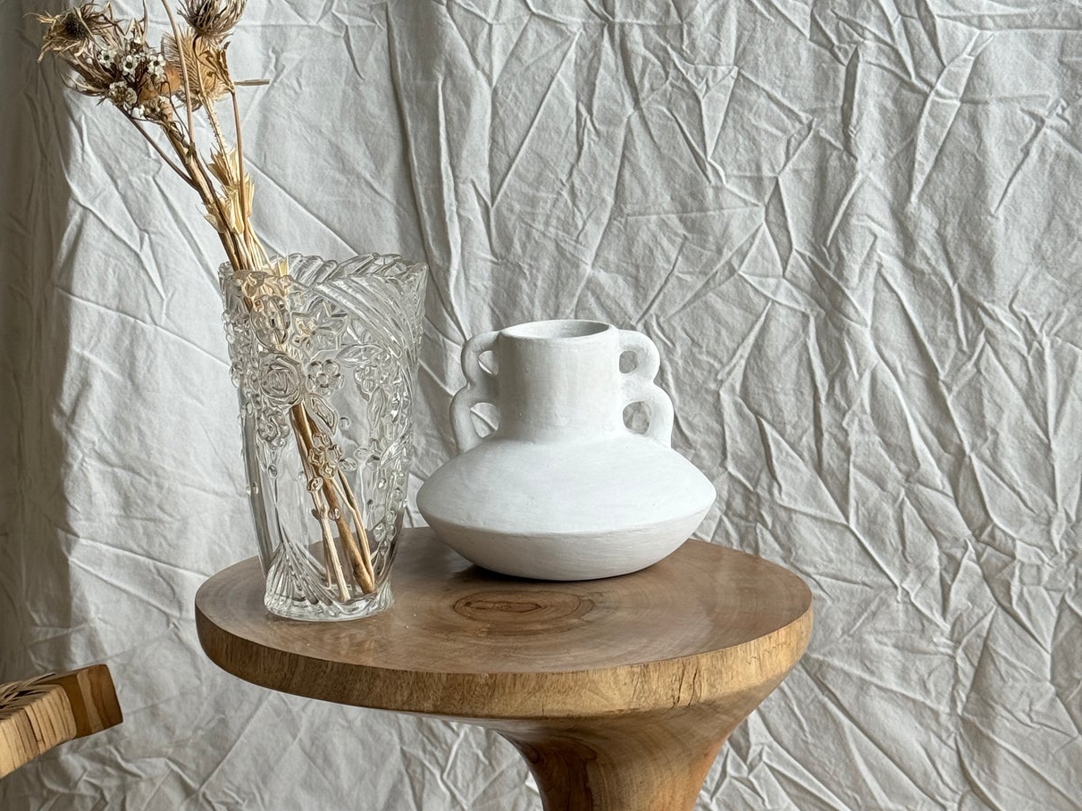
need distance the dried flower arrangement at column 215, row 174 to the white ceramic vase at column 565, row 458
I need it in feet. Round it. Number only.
1
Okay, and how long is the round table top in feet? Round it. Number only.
1
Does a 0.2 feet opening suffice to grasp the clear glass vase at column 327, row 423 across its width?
no
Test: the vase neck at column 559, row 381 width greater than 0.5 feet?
no
